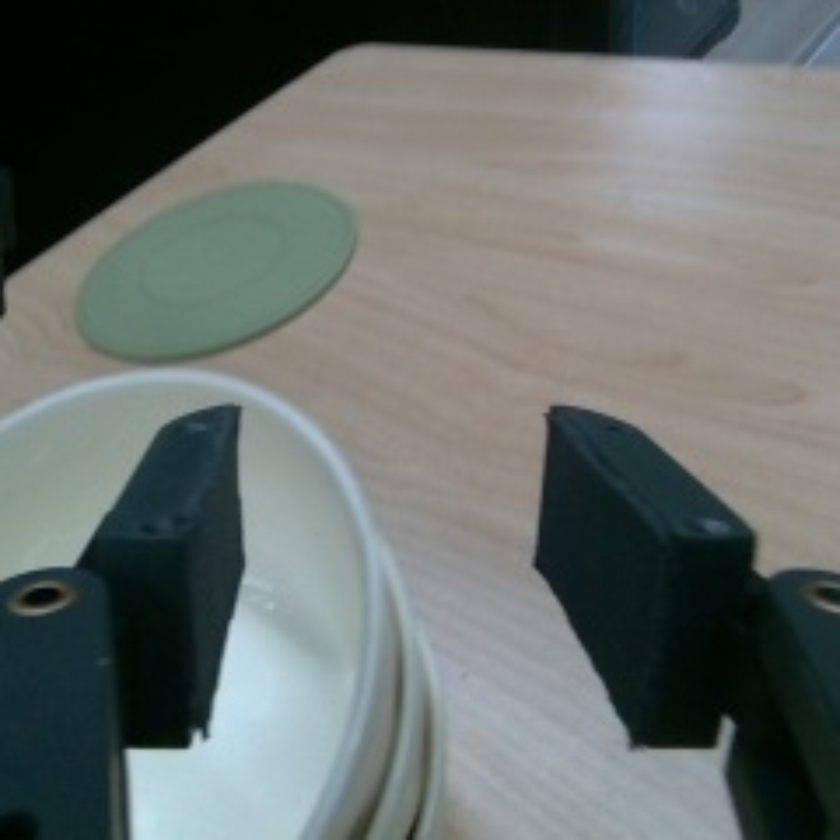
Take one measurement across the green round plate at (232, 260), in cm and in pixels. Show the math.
Real size ≈ 15.7 cm
Opposite edges: (78, 326), (351, 217)
Size in pixels = √((351 - 78)² + (326 - 217)²) = 294 px
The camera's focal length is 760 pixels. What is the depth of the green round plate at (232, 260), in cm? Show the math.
Distance = focal length · real size / size in pixels = 760 · 15.7 / 294 = 40.6 cm
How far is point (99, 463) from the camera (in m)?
0.17
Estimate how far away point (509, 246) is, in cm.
36.3
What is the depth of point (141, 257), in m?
0.43
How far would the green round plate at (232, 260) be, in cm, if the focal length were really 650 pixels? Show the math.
Distance = focal length · real size / size in pixels = 650 · 15.7 / 294 = 34.7 cm
